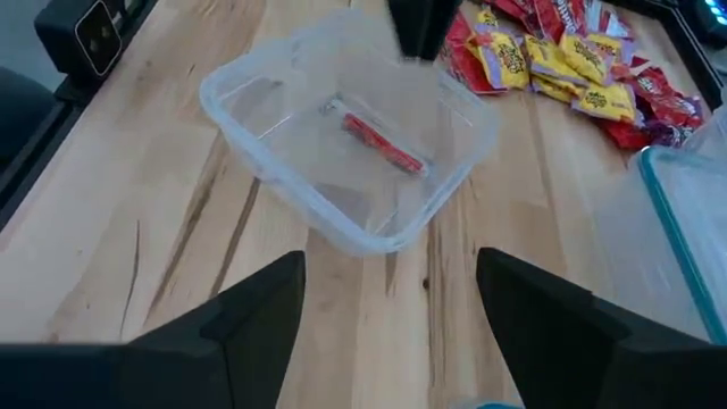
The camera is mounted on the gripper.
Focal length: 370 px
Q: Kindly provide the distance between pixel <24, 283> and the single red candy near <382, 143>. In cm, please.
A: 26.8 centimetres
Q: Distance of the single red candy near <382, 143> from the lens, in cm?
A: 33.5 centimetres
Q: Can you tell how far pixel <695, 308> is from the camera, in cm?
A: 24.4 centimetres
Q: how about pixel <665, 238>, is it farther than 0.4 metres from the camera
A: No
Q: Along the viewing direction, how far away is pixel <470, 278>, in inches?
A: 11.5 inches
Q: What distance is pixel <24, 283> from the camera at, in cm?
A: 21.4 centimetres
